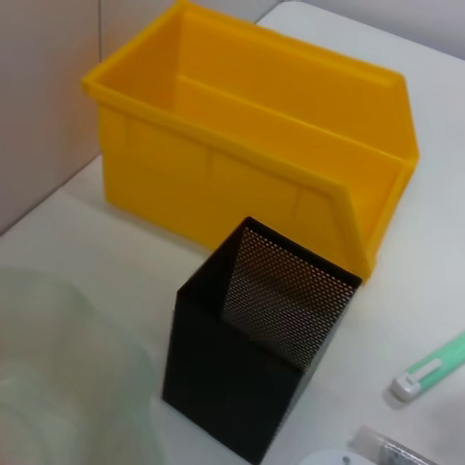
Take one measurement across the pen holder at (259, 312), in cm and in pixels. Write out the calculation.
Real size ≈ 12.6 cm
Opposite edges: (195, 423), (295, 243)
Size in the image = √((295 − 195)² + (423 − 243)²) = 206 px
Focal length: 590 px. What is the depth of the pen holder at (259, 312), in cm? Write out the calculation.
Distance from the camera = focal length × real size / size in the image = 590 × 12.6 / 206 = 36.1 cm
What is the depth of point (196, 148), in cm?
38.4
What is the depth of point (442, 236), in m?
0.49
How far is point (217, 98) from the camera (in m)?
0.50
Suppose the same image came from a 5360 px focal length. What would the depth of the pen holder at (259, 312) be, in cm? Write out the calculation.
Distance from the camera = focal length × real size / size in the image = 5360 × 12.6 / 206 = 327.8 cm
